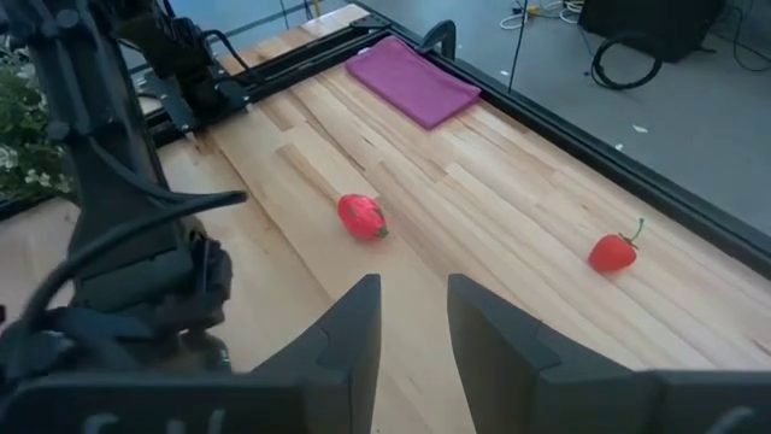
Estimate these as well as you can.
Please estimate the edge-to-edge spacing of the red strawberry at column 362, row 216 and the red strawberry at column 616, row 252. Roughly 9.3 inches.
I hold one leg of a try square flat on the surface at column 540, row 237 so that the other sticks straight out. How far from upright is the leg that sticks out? Roughly 0°.
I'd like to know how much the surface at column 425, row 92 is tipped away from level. Roughly 3°.
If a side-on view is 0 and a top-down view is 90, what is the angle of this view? Roughly 53°.
